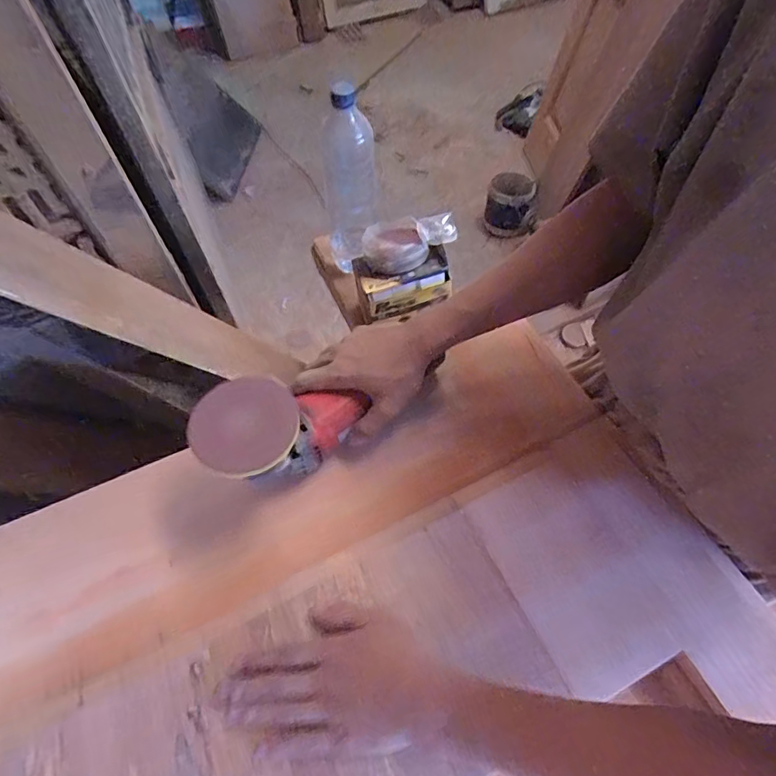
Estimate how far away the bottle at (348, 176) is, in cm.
78.2
